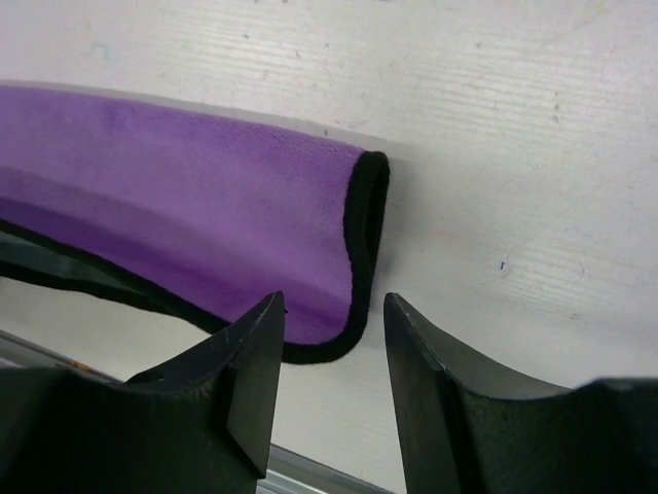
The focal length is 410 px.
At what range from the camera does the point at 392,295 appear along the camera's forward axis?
14.2cm

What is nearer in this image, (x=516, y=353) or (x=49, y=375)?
(x=49, y=375)

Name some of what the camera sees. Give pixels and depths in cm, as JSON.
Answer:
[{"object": "purple towel", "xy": [206, 185], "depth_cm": 21.7}]

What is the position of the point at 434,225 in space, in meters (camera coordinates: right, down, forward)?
(0.050, -0.014, 0.207)

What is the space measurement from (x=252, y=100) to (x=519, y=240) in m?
0.157

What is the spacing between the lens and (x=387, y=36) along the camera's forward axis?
191mm

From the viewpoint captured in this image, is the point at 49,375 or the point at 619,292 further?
the point at 619,292

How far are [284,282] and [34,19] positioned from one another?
0.740 feet

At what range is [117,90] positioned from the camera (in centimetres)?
24.2

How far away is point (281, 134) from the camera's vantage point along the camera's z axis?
20.1 cm

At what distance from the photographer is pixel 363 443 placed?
25.4cm

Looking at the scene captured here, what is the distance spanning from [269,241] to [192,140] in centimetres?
6.6

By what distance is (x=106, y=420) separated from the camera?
1.62 inches

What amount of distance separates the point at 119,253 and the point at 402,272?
17.3 centimetres

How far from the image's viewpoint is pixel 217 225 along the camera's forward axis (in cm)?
22.3

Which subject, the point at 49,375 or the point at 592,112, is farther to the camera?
the point at 592,112

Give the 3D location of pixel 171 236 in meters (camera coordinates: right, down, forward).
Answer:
(-0.097, -0.010, 0.234)

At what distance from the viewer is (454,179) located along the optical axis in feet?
0.651
